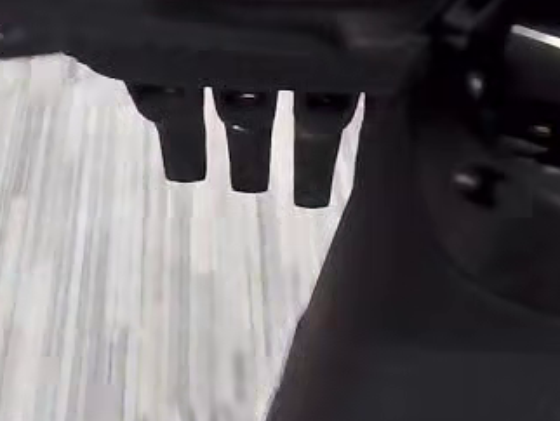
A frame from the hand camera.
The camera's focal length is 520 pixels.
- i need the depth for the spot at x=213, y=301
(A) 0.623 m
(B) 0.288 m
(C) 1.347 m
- A
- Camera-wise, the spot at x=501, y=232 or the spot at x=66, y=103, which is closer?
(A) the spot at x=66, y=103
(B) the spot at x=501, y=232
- B
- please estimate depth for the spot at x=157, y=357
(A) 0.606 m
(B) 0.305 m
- A
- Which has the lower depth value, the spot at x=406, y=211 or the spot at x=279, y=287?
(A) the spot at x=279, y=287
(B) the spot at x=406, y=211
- B
